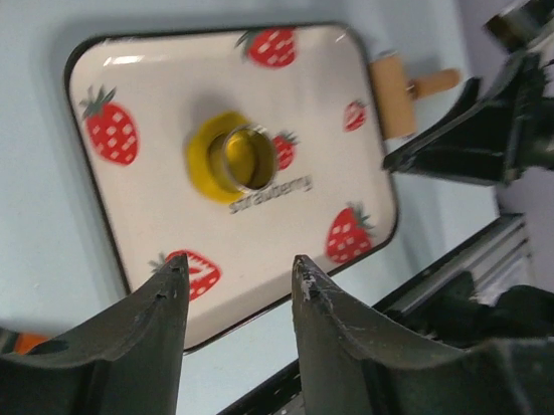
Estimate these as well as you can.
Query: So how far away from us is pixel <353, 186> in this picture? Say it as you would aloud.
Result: Five hundred eighteen millimetres.
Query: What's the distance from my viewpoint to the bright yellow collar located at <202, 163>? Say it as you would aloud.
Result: Three hundred eighty-three millimetres.
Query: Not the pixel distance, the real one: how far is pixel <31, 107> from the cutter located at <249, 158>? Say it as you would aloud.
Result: One hundred ninety-three millimetres.
